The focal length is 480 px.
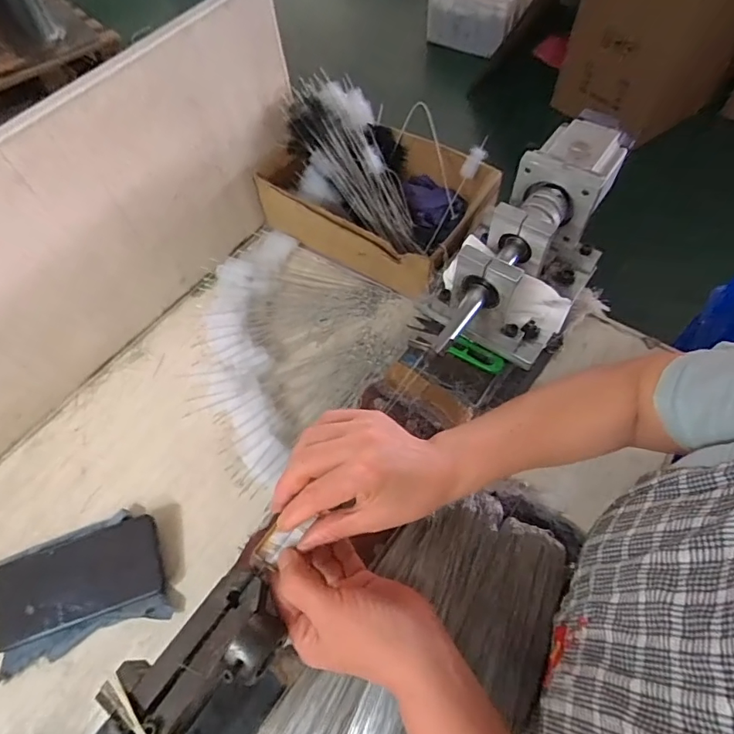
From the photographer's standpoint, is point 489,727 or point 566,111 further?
point 566,111

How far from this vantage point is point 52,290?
51.0 cm

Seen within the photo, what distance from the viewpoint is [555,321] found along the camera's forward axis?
0.514m

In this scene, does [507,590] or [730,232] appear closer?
[507,590]

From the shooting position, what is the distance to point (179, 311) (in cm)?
64.4

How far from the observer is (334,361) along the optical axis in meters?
0.595

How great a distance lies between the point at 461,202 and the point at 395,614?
21.83 inches

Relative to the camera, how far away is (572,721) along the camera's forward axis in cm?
26.6

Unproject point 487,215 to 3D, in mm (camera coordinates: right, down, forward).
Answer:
(149, -188, 593)

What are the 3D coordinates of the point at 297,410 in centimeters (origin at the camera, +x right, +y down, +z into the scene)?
(-8.1, 5.1, 56.4)

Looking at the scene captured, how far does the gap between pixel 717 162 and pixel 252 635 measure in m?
2.064

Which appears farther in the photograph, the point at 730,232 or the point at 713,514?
the point at 730,232

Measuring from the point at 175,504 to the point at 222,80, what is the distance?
18.95 inches

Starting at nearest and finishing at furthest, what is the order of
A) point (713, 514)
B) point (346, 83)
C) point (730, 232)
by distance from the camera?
point (713, 514) → point (346, 83) → point (730, 232)

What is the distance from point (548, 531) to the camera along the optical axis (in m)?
0.464

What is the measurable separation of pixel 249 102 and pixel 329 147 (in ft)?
0.373

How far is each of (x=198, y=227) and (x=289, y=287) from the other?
0.456 feet

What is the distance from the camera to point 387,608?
0.305 meters

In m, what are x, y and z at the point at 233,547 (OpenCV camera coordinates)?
(-0.139, 0.188, 0.499)

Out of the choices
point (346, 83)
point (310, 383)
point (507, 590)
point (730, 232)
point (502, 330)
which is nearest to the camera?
point (507, 590)

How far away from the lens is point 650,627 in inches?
9.95

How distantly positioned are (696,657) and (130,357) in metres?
0.623

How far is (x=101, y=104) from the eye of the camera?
0.460 m
